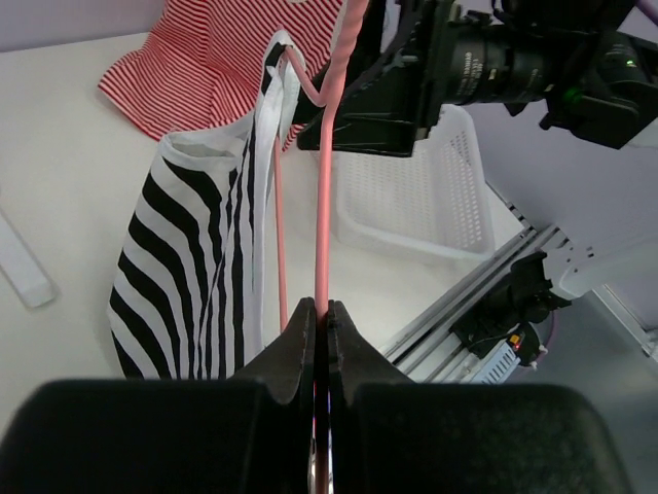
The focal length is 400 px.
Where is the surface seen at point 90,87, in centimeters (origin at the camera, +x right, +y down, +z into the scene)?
(-38.5, -26.1, 63.7)

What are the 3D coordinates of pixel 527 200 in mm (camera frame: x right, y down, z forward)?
(444, -114, 896)

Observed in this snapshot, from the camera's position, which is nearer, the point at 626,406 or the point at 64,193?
the point at 64,193

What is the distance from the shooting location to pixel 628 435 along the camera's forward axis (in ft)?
2.212

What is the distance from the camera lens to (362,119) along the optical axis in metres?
0.272

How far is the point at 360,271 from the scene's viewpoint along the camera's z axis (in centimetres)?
64.6

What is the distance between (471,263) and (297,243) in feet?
1.082

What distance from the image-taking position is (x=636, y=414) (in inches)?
27.69

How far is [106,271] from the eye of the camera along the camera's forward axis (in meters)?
0.516

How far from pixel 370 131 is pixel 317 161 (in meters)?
0.453

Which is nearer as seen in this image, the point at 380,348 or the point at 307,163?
the point at 380,348

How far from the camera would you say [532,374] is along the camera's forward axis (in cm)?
66.6

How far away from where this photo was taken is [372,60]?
30.7 centimetres

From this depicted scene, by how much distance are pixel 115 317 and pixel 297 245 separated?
0.273 m

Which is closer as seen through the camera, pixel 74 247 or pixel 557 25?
pixel 557 25

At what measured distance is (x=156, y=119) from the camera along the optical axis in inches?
25.31

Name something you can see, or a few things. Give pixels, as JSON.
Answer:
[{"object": "pink hanger", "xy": [324, 207]}]

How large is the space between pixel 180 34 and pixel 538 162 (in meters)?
0.741
